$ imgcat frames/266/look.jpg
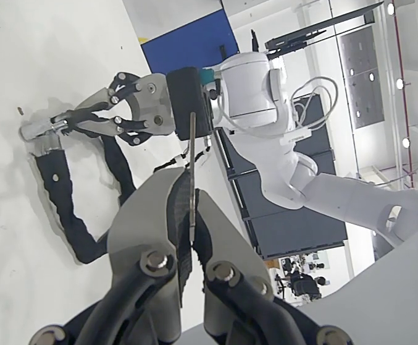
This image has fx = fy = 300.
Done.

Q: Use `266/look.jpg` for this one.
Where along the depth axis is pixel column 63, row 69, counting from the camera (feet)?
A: 1.4 feet.
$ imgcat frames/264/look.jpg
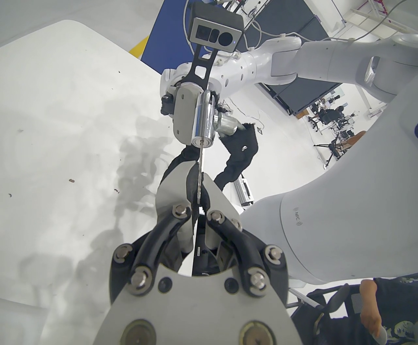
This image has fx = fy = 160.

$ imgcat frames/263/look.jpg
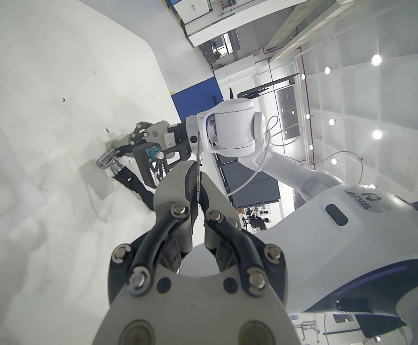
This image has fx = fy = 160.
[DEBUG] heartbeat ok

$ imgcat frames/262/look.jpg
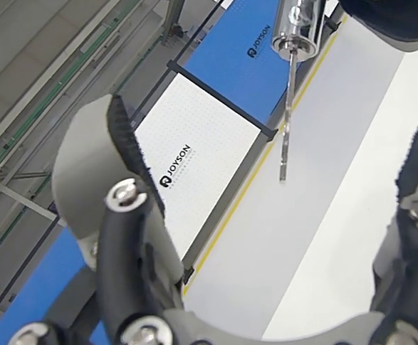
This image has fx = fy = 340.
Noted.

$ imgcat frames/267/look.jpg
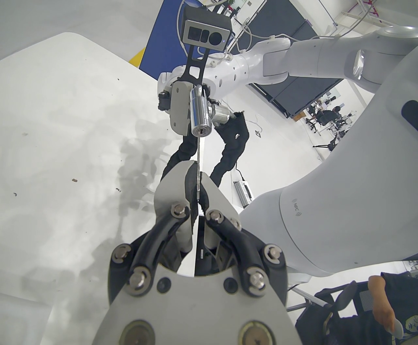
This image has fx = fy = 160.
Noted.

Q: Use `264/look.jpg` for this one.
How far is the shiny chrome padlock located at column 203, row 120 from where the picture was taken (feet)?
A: Maybe 0.4 feet.
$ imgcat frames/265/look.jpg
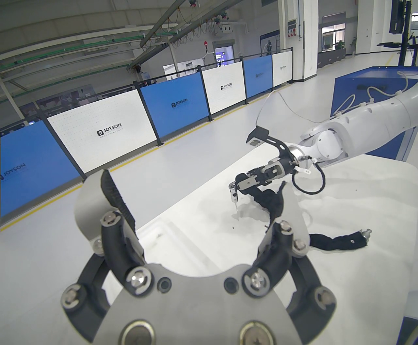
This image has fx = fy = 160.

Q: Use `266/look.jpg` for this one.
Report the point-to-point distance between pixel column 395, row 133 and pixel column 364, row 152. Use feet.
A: Close to 2.2 feet.
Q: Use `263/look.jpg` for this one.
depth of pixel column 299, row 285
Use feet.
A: Roughly 1.1 feet.
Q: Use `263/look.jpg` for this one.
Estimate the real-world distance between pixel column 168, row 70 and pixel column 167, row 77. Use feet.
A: Best guess: 0.8 feet.
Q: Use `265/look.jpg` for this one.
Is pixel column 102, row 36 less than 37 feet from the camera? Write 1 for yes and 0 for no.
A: 1
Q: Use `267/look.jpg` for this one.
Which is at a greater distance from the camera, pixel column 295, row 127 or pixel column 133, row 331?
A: Pixel column 295, row 127 is the farther one.
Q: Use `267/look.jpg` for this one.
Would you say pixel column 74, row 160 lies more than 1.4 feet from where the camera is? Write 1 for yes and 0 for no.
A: 0
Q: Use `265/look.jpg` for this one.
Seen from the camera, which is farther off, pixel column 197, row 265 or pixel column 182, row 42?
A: Looks like pixel column 182, row 42.
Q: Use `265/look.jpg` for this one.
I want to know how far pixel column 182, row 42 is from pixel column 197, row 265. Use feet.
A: My estimate is 23.5 feet.
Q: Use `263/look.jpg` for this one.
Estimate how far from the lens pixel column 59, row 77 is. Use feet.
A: I'd estimate 0.8 feet.
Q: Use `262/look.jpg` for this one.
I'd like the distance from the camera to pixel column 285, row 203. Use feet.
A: That's 7.2 feet.
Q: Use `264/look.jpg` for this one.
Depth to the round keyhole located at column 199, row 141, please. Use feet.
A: 0.4 feet.
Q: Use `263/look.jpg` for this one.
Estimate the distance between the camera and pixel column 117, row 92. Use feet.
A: Roughly 1.3 feet from the viewpoint.
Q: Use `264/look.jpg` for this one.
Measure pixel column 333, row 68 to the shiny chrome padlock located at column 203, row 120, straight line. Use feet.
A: They're about 1.4 feet apart.
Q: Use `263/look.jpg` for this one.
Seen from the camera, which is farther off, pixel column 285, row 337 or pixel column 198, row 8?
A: Pixel column 198, row 8 is farther.
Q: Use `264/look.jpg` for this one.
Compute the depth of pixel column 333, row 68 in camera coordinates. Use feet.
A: Maybe 1.1 feet.
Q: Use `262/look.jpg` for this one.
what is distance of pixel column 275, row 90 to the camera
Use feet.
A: 10.6 feet, roughly.
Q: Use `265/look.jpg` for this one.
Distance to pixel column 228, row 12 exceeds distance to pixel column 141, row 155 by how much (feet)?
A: It's 8.7 feet deeper.
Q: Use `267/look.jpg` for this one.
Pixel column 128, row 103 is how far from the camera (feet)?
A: It's about 1.6 feet away.
